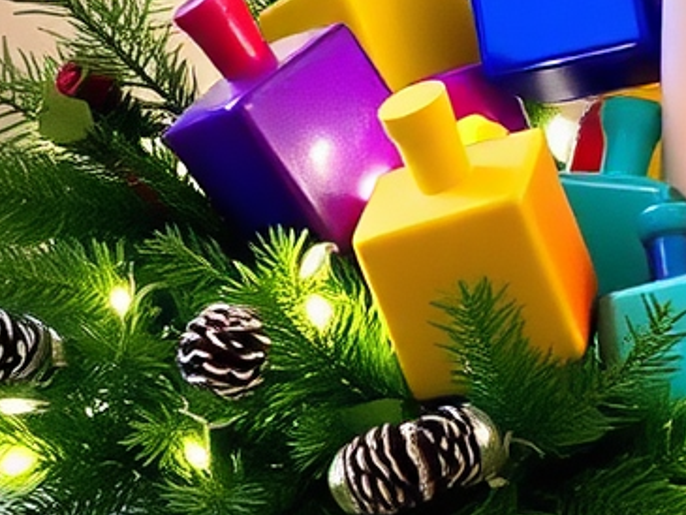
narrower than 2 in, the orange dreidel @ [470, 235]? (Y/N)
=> N.
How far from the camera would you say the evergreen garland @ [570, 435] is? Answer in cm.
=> 143.1 cm.
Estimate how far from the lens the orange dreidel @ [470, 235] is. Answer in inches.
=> 56.2 in.
